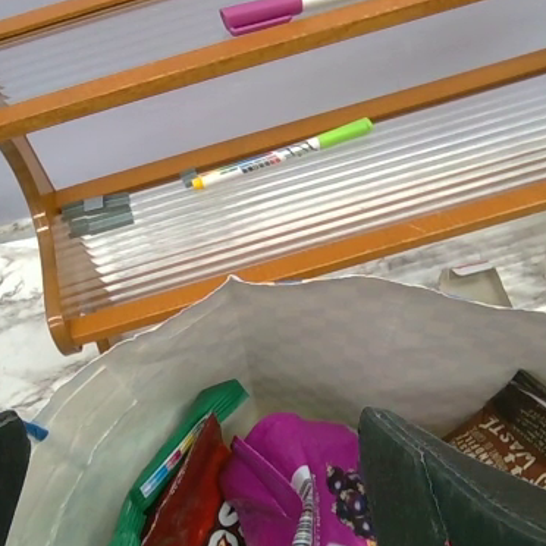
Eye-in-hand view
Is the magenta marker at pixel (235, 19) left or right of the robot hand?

Right, judging by the image.

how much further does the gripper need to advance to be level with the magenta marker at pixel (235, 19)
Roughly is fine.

Approx. 24 cm.

